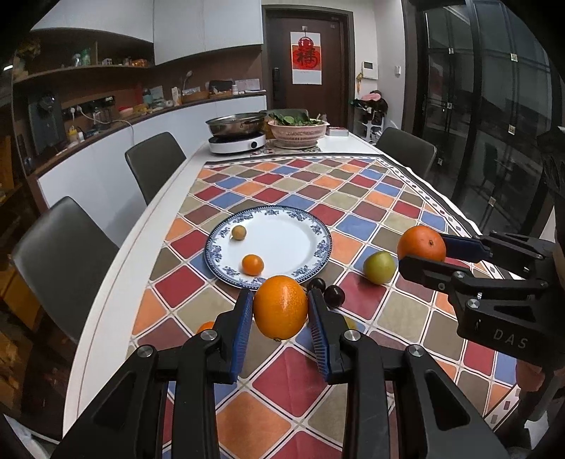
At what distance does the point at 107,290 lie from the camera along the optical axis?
30.2 cm

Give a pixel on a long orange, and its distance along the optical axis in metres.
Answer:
(280,306), 0.111 metres

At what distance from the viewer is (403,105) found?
1.490 m

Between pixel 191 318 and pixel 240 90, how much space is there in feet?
7.265

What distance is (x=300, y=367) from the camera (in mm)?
218

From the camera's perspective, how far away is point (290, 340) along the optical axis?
246 millimetres

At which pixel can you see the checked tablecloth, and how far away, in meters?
(283,399), 0.188 meters

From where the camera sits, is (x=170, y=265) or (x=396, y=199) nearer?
(x=170, y=265)

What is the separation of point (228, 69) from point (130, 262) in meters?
2.170

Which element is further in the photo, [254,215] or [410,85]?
[410,85]

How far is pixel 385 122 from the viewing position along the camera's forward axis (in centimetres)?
187.4

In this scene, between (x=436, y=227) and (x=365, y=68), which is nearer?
(x=436, y=227)

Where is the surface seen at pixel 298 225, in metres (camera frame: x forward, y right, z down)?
(0.418, 0.036, -0.028)

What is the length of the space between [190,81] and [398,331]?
8.106 ft

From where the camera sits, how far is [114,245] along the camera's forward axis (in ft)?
2.247

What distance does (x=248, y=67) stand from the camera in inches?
64.73

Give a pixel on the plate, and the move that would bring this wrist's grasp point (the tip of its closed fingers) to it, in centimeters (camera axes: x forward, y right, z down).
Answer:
[283, 244], offset (25.2, 0.5, -2.7)

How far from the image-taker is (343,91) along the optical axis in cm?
199.9

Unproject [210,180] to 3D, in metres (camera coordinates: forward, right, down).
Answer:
(0.631, -0.214, -0.182)

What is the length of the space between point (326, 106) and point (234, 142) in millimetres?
1927
